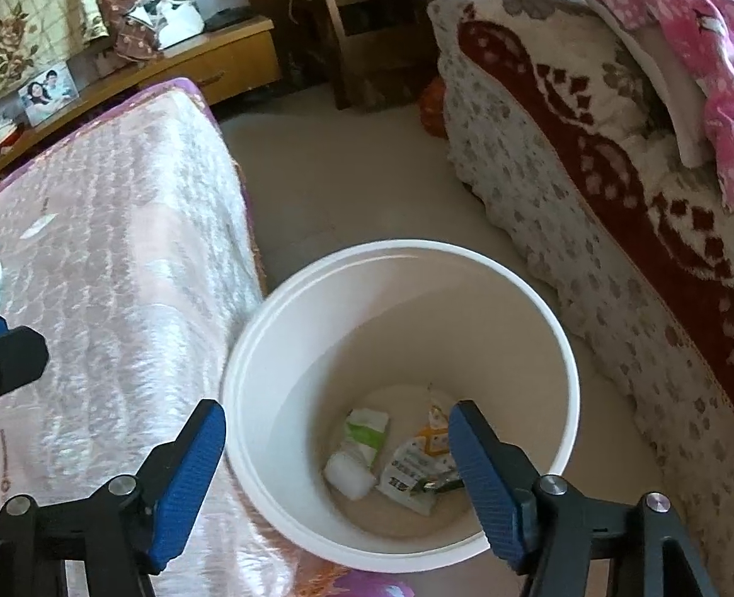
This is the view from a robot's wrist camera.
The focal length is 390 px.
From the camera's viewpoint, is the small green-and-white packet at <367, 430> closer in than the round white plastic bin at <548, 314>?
no
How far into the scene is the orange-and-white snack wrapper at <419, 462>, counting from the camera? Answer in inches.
Somewhere near 17.1 in.
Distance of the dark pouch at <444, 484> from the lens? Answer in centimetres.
I'd say 42.0 cm.
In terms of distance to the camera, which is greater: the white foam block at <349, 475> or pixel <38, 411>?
It would be the white foam block at <349, 475>.
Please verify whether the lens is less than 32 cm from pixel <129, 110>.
no
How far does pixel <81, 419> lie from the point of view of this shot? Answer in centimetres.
Around 17.8 cm.
